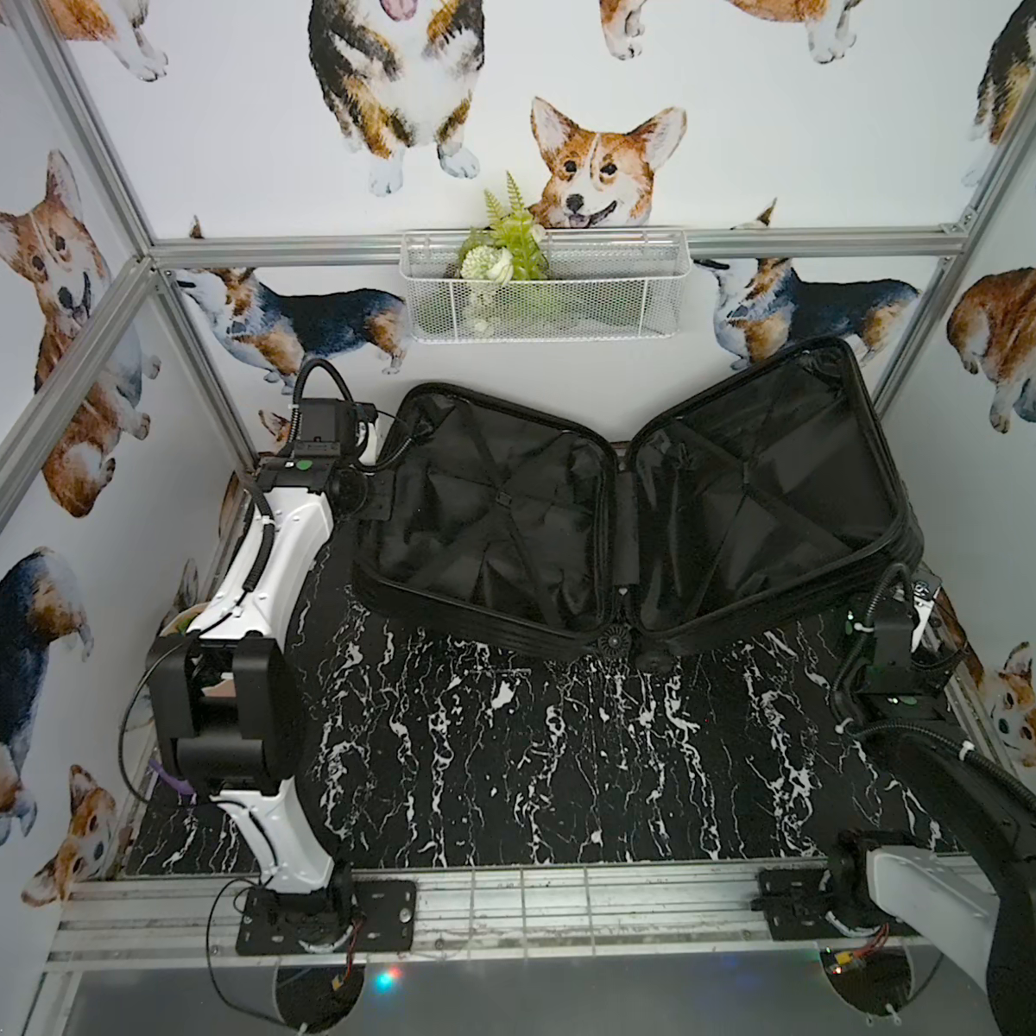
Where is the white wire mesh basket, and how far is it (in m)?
(451, 298), 0.876 m
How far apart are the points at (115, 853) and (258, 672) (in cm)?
61.4
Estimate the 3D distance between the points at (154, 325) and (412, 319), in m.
0.418
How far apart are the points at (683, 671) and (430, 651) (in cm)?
37.8
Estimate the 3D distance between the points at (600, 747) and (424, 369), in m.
0.699
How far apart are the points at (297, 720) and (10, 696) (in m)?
0.406
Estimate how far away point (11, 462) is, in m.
0.660
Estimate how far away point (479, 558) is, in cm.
97.2
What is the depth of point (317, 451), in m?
0.697
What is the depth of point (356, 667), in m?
0.965
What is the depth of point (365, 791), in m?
0.849
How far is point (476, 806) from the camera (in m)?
0.831
